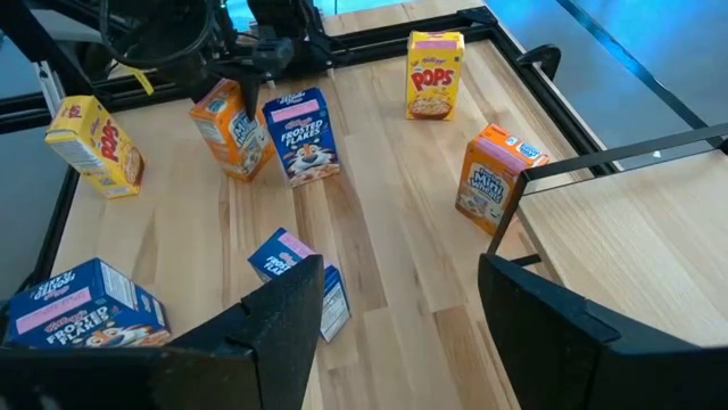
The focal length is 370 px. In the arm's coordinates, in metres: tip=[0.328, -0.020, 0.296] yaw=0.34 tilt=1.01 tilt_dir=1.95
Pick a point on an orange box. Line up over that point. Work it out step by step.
Orange box: pixel (498, 155)
Where the gripper would land: below the image
Offset right in the image: about 0.105 m
Offset up in the image: about 0.214 m
Image right, in the arm's axes = (cos(yaw), sin(yaw)) = (cos(0.34), sin(0.34)) = (0.943, 0.333)
Image up, in the arm's axes = (-sin(yaw), cos(yaw)) = (-0.333, 0.943)
Move = offset right * image right + offset up * image up = 0.105 * (0.943, 0.333) + 0.214 * (-0.333, 0.943) = (0.028, 0.237) m
Goal = tip + move = (0.328, -0.020) + (0.028, 0.237) = (0.356, 0.217) m
Length of the move = sqrt(0.028^2 + 0.237^2) = 0.239 m
Lined up already (within 0.02 m)? 0.239 >= 0.02, so no
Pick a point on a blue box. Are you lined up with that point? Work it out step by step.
Blue box: pixel (297, 113)
Where the gripper would land: below the image
Offset right in the image: about -0.109 m
Offset up in the image: about 0.293 m
Image right, in the arm's axes = (cos(yaw), sin(yaw)) = (cos(0.34), sin(0.34)) = (0.943, 0.333)
Image up, in the arm's axes = (-sin(yaw), cos(yaw)) = (-0.333, 0.943)
Move = offset right * image right + offset up * image up = -0.109 * (0.943, 0.333) + 0.293 * (-0.333, 0.943) = (-0.200, 0.240) m
Goal = tip + move = (0.328, -0.020) + (-0.200, 0.240) = (0.128, 0.220) m
Length of the move = sqrt((-0.200)^2 + 0.240^2) = 0.312 m
Lined up (within 0.02 m)? 0.312 >= 0.02, so no
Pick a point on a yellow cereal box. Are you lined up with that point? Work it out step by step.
Yellow cereal box: pixel (436, 49)
Where the gripper would land: below the image
Offset right in the image: about 0.063 m
Offset up in the image: about 0.410 m
Image right, in the arm's axes = (cos(yaw), sin(yaw)) = (cos(0.34), sin(0.34)) = (0.943, 0.333)
Image up, in the arm's axes = (-sin(yaw), cos(yaw)) = (-0.333, 0.943)
Move = offset right * image right + offset up * image up = 0.063 * (0.943, 0.333) + 0.410 * (-0.333, 0.943) = (-0.077, 0.408) m
Goal = tip + move = (0.328, -0.020) + (-0.077, 0.408) = (0.251, 0.388) m
Length of the move = sqrt((-0.077)^2 + 0.408^2) = 0.415 m
Lined up (within 0.02 m)? 0.415 >= 0.02, so no
